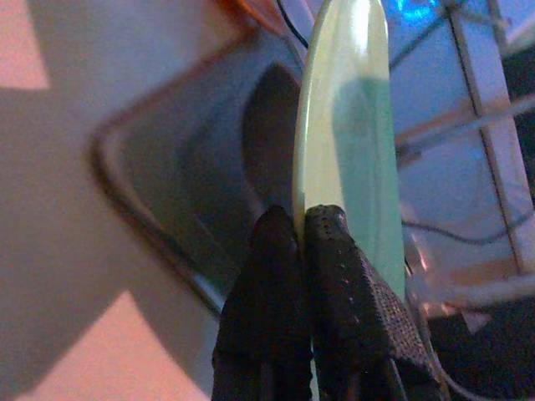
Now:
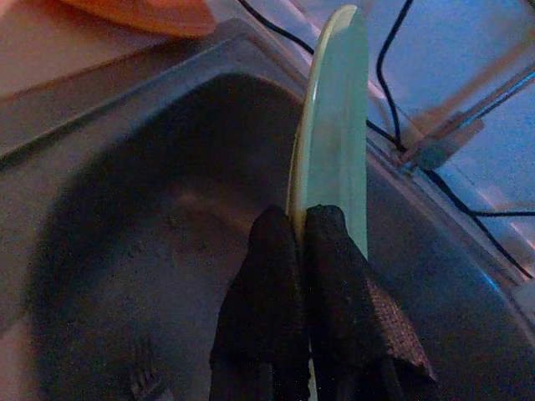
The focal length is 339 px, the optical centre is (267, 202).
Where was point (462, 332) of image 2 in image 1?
hidden
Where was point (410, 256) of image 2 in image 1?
hidden
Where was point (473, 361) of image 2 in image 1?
hidden
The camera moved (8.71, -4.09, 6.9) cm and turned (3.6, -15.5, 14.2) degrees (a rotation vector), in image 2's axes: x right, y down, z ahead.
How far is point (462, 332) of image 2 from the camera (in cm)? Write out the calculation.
In image 1: hidden, so can't triangulate
Depth by eye ≈ 40.7 cm
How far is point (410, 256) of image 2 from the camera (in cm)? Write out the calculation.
In image 1: hidden, so can't triangulate
Depth by eye ≈ 40.4 cm
